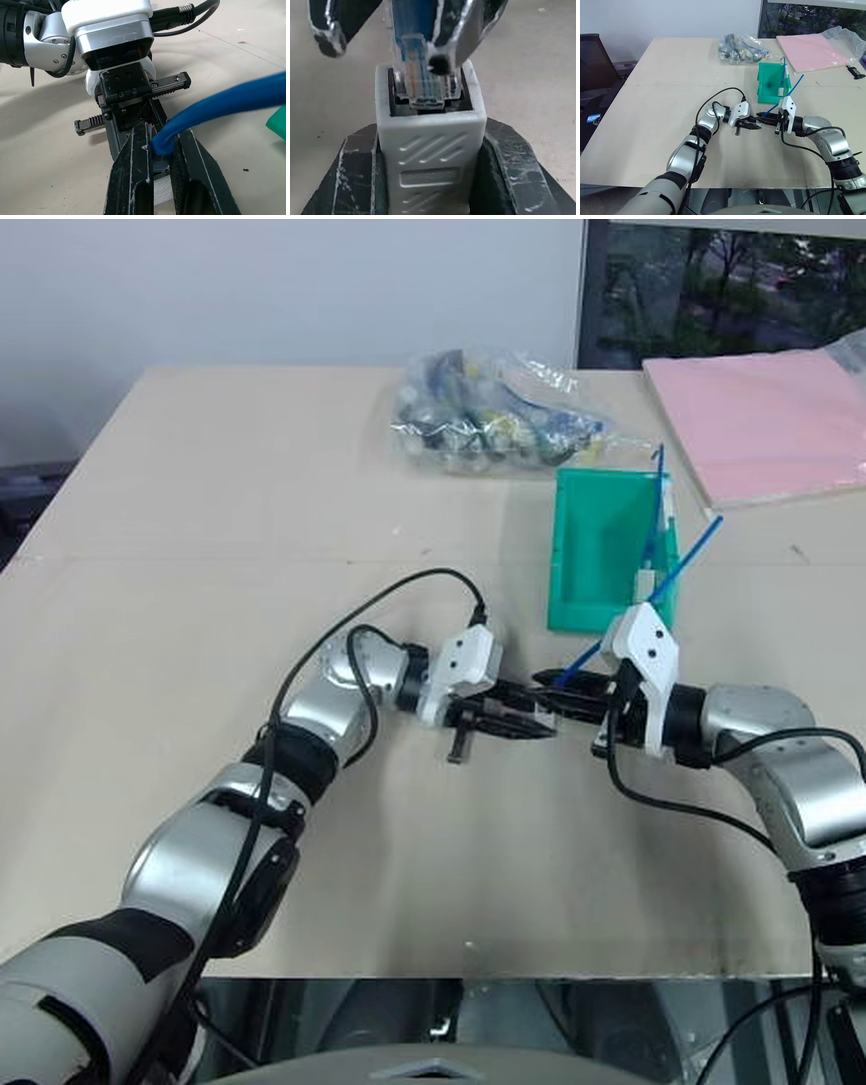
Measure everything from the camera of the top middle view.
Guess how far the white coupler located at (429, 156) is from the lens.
8.0 centimeters
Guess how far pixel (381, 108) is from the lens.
7.8 centimeters
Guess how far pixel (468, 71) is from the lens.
8.4 centimeters
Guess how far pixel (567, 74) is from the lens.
12.3 centimeters
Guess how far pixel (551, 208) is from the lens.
6.7 centimeters
